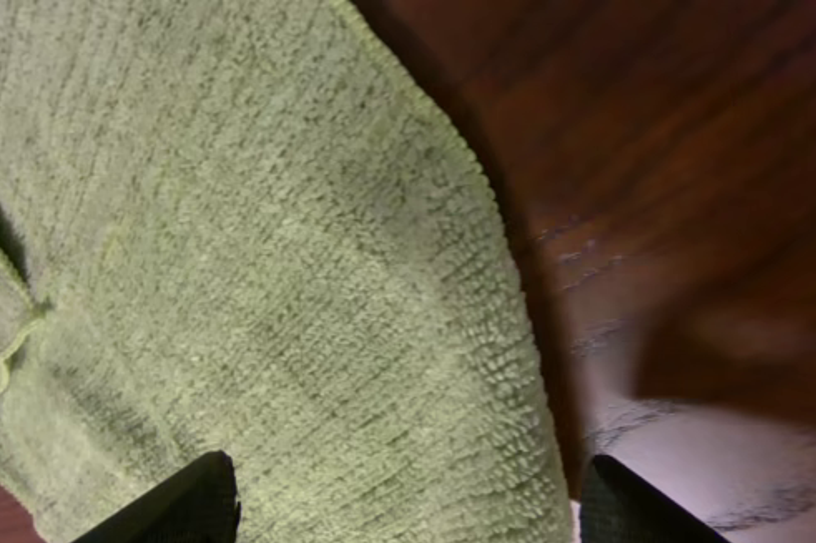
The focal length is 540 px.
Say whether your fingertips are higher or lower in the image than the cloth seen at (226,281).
Lower.

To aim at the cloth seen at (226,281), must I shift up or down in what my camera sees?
Up.

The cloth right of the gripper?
No.

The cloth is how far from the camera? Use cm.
14.8 cm.

